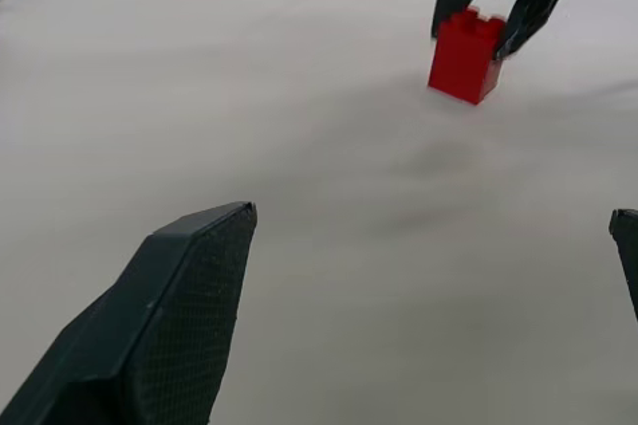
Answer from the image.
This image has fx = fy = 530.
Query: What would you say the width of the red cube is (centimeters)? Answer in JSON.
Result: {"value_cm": 4.3}
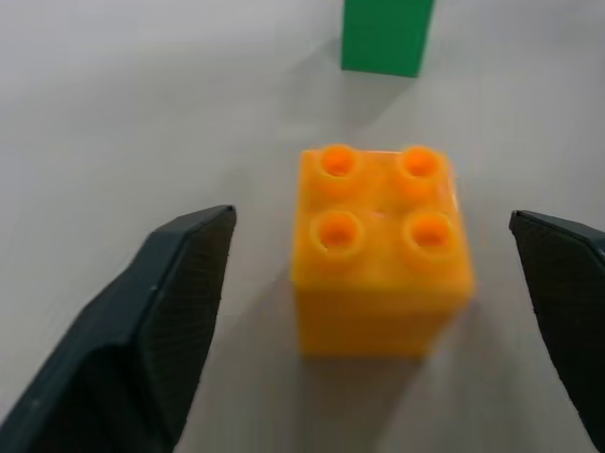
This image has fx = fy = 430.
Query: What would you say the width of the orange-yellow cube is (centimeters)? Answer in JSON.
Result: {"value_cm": 3.4}
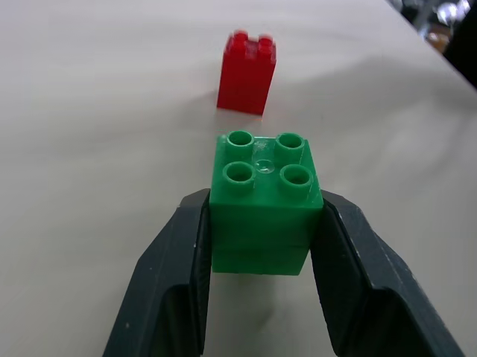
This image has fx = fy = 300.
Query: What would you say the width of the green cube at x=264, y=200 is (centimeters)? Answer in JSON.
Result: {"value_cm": 3.2}
